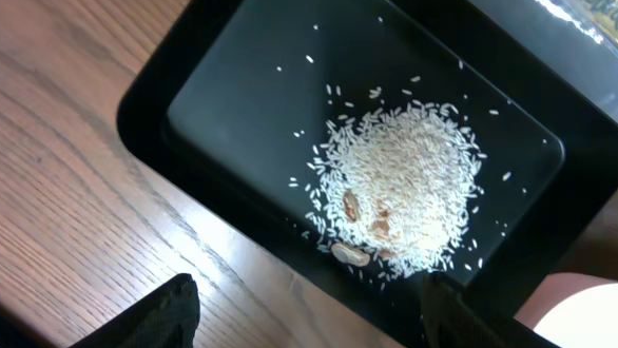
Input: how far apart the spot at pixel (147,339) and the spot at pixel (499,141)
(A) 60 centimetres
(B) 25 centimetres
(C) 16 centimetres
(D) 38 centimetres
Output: (B) 25 centimetres
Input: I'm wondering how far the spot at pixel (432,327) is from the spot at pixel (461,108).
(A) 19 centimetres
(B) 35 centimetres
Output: (A) 19 centimetres
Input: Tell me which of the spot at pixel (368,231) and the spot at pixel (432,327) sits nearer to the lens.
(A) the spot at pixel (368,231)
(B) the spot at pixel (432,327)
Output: (B) the spot at pixel (432,327)
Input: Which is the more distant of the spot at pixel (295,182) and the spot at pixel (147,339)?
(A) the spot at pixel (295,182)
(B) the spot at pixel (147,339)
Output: (A) the spot at pixel (295,182)
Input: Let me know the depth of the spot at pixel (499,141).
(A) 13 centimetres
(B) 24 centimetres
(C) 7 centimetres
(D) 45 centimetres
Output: (B) 24 centimetres
